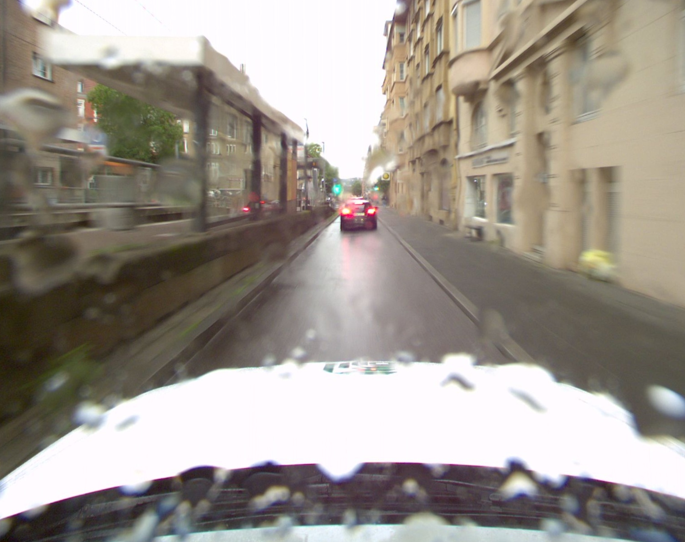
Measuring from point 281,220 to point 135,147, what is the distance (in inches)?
1609

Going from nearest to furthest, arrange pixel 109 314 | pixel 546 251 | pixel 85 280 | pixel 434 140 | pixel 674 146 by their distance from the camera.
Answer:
pixel 85 280 < pixel 109 314 < pixel 674 146 < pixel 546 251 < pixel 434 140

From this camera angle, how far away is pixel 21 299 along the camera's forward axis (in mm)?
2794

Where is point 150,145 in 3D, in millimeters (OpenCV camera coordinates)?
(-20242, -13119, 45358)

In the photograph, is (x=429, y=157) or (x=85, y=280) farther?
(x=429, y=157)

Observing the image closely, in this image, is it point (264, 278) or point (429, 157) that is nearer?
point (264, 278)

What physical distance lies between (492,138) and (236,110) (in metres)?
8.49

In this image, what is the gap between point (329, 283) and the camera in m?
8.07

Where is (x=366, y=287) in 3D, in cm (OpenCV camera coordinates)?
(40, 24, 766)

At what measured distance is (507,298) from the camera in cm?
625

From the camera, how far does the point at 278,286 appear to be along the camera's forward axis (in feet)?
26.3

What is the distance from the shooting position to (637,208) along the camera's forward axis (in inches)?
255

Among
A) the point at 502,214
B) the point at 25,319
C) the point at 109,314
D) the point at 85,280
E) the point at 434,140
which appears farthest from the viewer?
the point at 434,140

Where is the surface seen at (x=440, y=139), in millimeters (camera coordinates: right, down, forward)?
(4643, -6110, 19982)

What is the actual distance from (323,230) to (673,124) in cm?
1553

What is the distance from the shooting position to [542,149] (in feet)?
33.7

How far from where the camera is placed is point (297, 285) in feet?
26.4

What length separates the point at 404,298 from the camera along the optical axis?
683cm

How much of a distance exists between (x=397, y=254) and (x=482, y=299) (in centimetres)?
574

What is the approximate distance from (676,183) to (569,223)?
3055 millimetres

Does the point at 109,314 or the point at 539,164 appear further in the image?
the point at 539,164

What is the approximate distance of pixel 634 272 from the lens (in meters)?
6.69

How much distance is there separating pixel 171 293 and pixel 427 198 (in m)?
22.1
